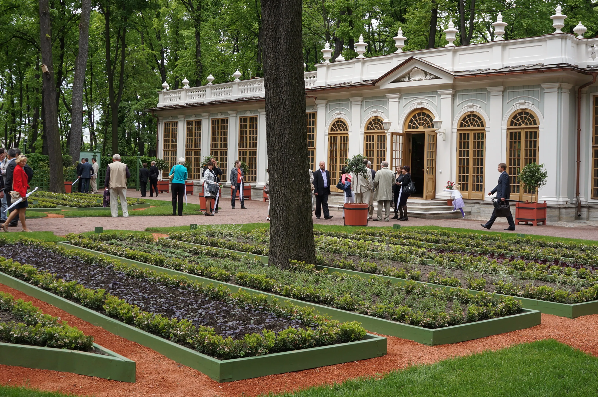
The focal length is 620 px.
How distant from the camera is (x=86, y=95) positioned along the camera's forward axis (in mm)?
51249

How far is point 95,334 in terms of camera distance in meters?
6.26

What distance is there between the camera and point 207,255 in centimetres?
1077

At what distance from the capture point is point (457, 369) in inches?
205

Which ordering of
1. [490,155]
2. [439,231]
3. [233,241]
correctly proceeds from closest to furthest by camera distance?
1. [233,241]
2. [439,231]
3. [490,155]

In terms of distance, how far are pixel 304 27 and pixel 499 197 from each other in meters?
23.0

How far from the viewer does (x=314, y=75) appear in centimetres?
2841

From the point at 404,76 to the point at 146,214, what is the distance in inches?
446

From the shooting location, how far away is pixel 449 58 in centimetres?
2319

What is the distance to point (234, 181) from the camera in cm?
2481

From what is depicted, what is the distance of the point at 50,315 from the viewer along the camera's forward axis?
6.62 metres

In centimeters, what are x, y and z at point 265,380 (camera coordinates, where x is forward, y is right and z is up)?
(506, -27, -145)

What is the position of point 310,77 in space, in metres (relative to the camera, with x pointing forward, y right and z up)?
(28.55, 0.53, 5.59)

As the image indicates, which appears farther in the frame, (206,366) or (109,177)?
(109,177)

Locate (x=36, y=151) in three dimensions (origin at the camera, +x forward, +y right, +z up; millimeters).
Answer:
(50409, -21400, 3818)

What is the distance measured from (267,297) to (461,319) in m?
2.12

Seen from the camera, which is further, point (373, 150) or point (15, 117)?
point (15, 117)

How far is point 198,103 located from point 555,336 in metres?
28.5

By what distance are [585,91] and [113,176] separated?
15.5 metres

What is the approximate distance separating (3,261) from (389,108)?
1837 cm

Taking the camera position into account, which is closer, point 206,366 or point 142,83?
point 206,366

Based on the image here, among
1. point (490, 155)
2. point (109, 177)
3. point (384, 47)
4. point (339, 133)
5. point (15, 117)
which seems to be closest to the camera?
point (109, 177)

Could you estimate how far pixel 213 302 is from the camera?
7.13 metres
